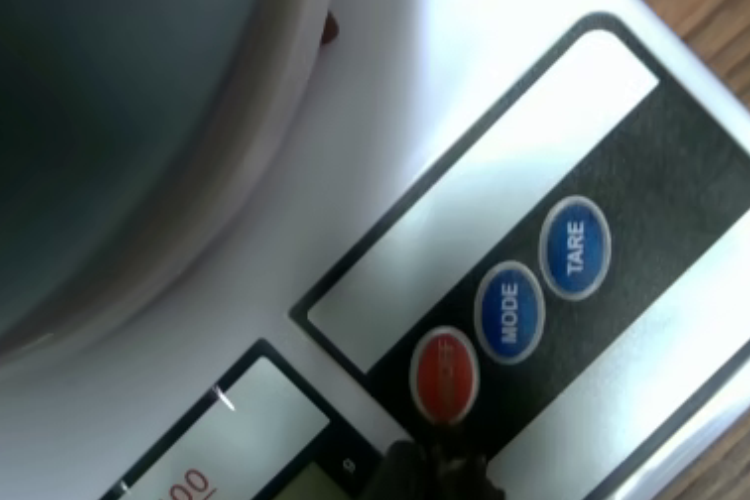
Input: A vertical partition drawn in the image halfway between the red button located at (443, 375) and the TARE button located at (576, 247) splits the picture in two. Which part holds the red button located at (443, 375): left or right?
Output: left
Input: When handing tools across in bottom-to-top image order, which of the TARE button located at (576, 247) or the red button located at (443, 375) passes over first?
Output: the red button
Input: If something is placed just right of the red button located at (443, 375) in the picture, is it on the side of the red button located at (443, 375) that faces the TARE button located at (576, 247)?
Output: yes
